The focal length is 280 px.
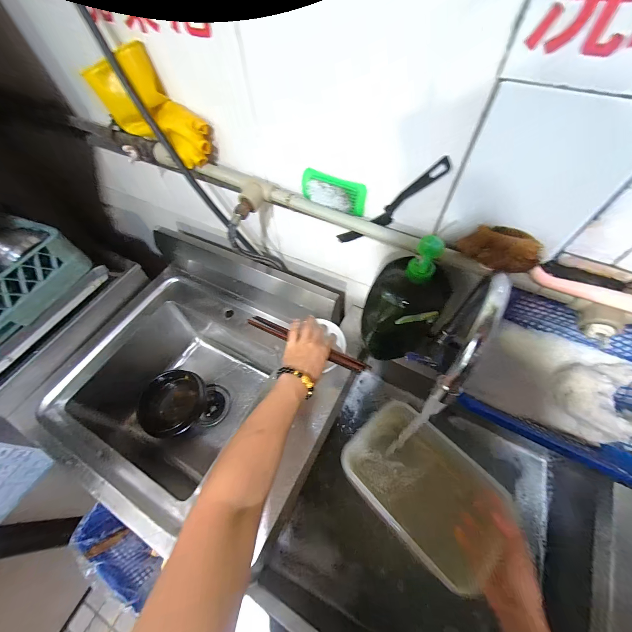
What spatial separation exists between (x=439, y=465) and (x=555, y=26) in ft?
1.773

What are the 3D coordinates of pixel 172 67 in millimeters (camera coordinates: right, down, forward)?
(-210, -365, 407)

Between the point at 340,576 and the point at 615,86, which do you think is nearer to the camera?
the point at 615,86

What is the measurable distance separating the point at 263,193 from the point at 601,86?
400 mm

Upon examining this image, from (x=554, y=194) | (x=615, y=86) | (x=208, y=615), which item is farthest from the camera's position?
(x=554, y=194)

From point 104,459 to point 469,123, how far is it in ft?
2.476

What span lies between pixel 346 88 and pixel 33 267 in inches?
26.00

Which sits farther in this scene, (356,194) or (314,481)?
(314,481)

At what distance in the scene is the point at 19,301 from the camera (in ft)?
1.794

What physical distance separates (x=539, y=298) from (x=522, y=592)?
35.3 cm

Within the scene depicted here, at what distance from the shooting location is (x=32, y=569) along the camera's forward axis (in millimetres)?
808

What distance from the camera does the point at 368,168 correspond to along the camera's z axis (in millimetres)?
405

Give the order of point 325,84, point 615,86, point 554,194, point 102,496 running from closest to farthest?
point 615,86, point 554,194, point 325,84, point 102,496

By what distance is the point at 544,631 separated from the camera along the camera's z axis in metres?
0.299

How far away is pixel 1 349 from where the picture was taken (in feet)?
1.816

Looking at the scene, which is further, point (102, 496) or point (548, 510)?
point (548, 510)

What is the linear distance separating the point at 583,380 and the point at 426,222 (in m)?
0.321

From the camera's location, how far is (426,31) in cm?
28.5

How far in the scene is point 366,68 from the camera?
337mm

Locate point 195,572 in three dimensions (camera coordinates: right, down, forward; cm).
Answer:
(-8.6, 18.2, 19.7)

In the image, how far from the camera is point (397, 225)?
1.425 feet

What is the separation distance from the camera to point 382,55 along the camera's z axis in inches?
12.64

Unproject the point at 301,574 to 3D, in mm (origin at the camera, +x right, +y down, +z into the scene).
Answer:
(-27, 480, 516)
